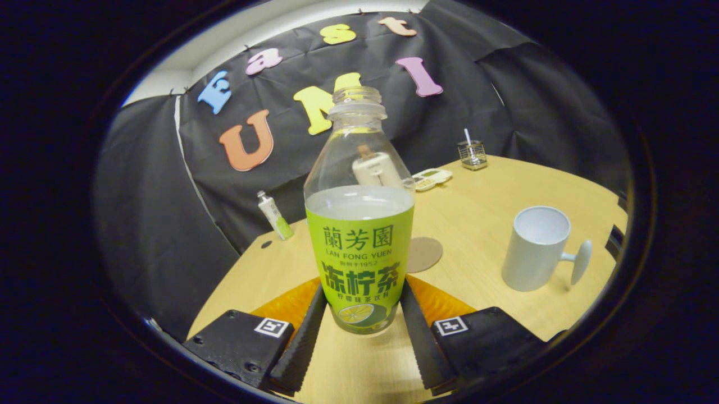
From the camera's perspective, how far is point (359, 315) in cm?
10.0

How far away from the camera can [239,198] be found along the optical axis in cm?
71.7

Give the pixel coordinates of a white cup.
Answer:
(535, 249)

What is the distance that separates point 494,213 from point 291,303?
0.396m

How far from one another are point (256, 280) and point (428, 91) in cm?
107.3

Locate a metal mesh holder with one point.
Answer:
(472, 154)

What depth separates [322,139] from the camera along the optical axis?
28.72 inches

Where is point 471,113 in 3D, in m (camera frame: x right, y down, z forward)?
(0.541, -0.537, 0.681)

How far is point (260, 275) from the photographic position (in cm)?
39.3

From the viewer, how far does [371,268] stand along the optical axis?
0.088 m

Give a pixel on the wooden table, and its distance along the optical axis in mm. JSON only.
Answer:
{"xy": [483, 207], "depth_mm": 350}

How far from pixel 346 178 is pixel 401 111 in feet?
2.551

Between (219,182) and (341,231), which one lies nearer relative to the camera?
(341,231)

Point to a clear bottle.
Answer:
[359, 224]

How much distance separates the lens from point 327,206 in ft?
0.274

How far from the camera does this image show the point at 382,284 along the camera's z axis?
9.3 cm

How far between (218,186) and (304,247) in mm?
637

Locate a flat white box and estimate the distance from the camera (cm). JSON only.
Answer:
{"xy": [431, 179], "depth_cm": 59.9}

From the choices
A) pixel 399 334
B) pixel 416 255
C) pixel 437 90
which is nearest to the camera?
pixel 399 334

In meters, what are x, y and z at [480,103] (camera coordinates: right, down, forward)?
(0.614, -0.621, 0.648)

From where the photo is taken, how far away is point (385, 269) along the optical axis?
0.091 metres

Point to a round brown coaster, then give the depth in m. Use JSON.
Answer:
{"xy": [424, 253], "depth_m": 0.298}
